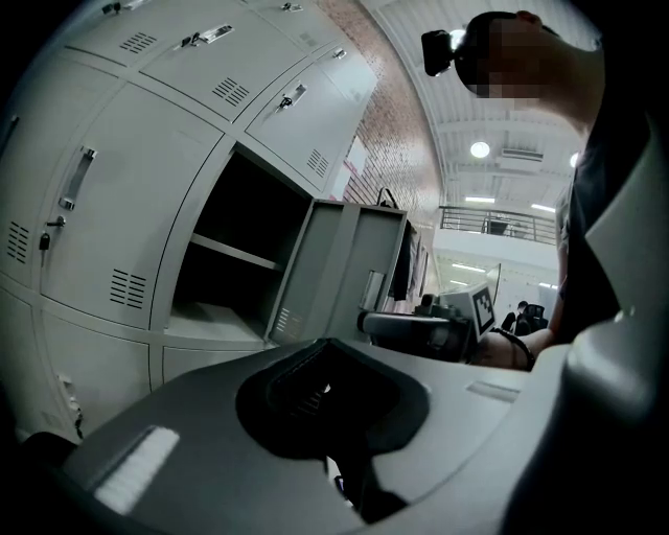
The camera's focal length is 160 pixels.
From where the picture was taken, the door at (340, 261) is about 379 millimeters away.
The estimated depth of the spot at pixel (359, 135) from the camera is 1166 millimeters.
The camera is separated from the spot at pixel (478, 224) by 3252 millimeters.
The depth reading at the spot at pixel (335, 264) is 383 millimeters.
